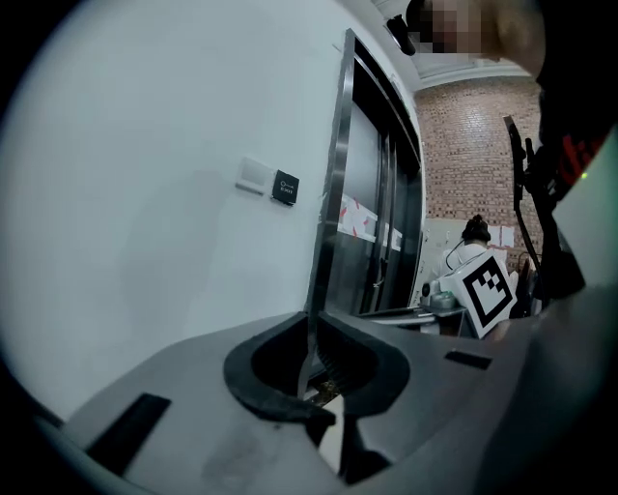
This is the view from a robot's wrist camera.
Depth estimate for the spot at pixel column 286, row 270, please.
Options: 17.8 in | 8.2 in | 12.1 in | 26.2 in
17.8 in

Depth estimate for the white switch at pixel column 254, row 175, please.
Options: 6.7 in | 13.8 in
13.8 in

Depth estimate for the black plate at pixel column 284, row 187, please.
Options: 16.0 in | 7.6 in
16.0 in

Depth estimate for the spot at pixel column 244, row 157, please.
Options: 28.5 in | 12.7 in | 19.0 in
12.7 in

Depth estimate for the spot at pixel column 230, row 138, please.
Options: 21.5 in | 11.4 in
11.4 in

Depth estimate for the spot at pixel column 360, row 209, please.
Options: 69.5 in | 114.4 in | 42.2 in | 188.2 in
42.2 in

